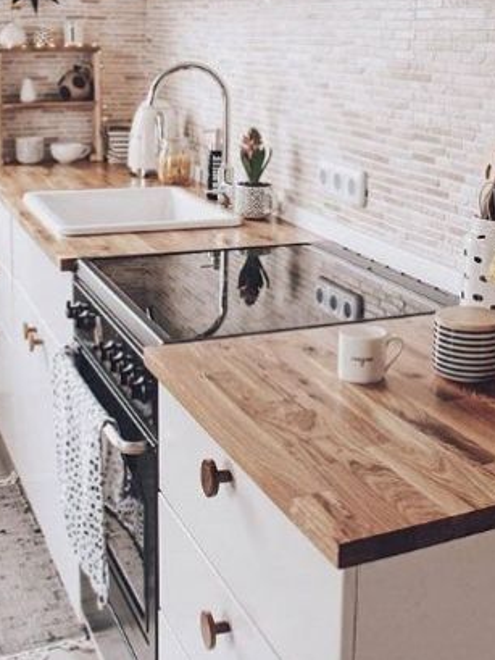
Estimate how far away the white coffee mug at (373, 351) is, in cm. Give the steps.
Endpoints: (336, 354), (401, 354)
Real size ≈ 10.4 cm
Size in the image = 401 − 336 = 65 px
Focal length ≈ 1060 px
Distance from the camera = focal length × real size ÷ size in the image = 1060 × 10.4 ÷ 65 = 169.6 cm
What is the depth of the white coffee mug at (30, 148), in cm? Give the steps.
Endpoints: (14, 150), (46, 150)
Real size ≈ 12.3 cm
Size in the image = 46 − 14 = 32 px
Distance from the camera = focal length × real size ÷ size in the image = 1060 × 12.3 ÷ 32 = 407.4 cm
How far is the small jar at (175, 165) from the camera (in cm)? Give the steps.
Endpoints: (175, 138), (175, 185)
Real size ≈ 16.3 cm
Size in the image = 185 − 138 = 47 px
Distance from the camera = focal length × real size ÷ size in the image = 1060 × 16.3 ÷ 47 = 367.6 cm
